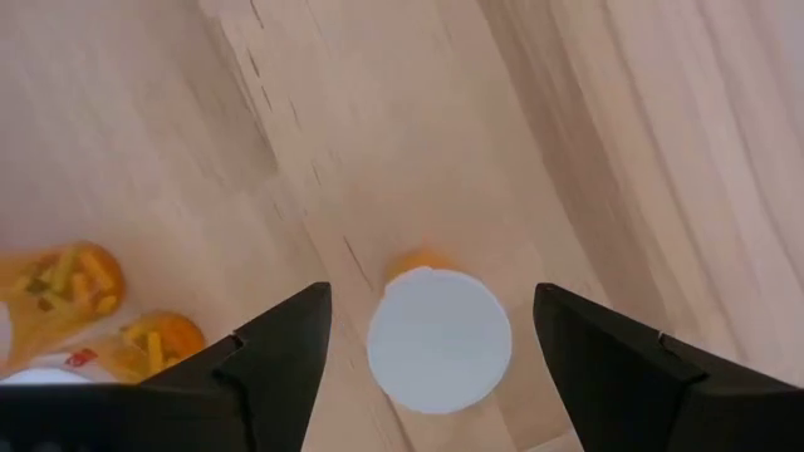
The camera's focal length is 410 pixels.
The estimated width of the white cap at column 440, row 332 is 4.4 centimeters.
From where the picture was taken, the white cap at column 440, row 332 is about 12.3 centimeters away.
